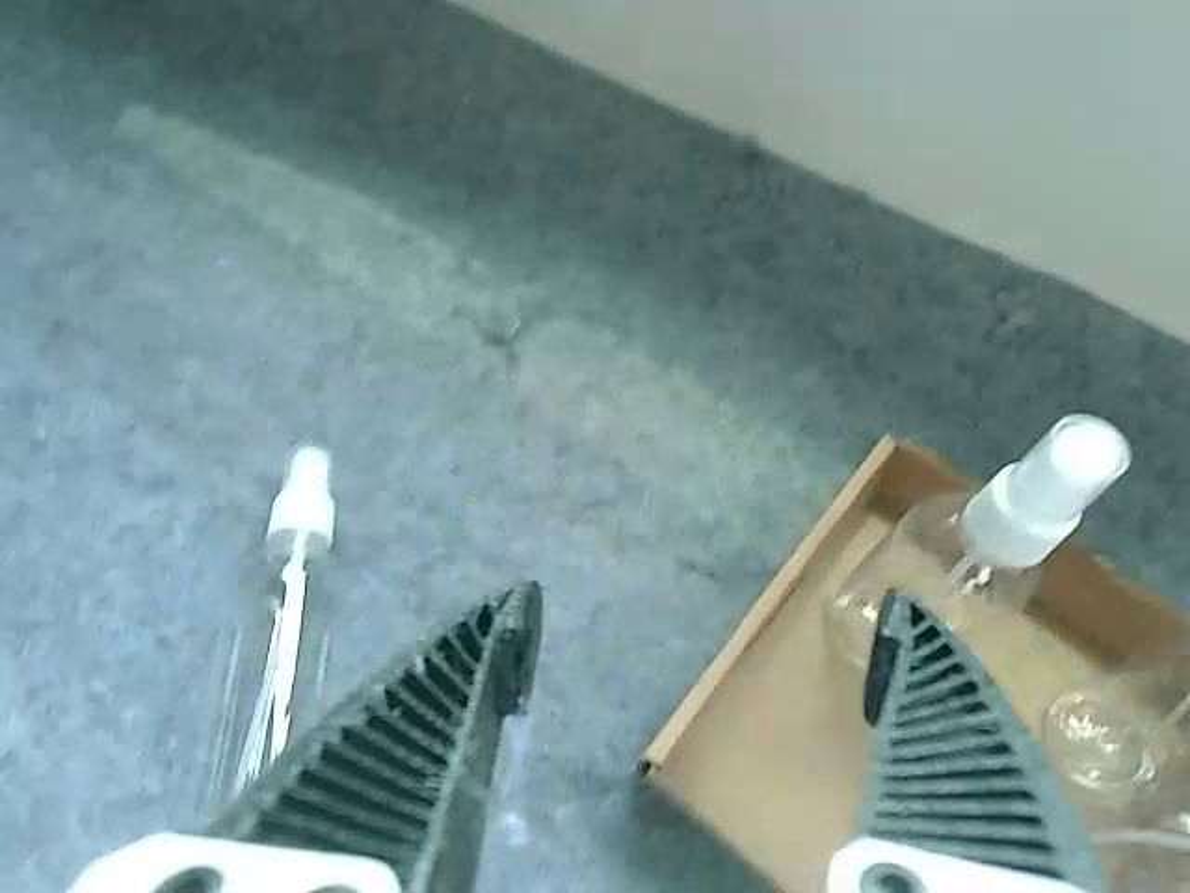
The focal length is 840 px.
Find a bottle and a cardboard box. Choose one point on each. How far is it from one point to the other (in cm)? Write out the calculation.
Bottle: at (969, 553), depth ≈ 23.1 cm
Cardboard box: at (757, 754), depth ≈ 29.4 cm
Offset across the image ≈ 9.2 cm
Depth offset = 29.4 - 23.1 = 6.3 cm
Straight-line distance = √(offset across the image² + depth offset²) = √(9.2² + 6.3²) = 11.2 cm
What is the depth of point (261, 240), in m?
0.40
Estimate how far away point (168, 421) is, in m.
0.35
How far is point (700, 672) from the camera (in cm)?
30.8
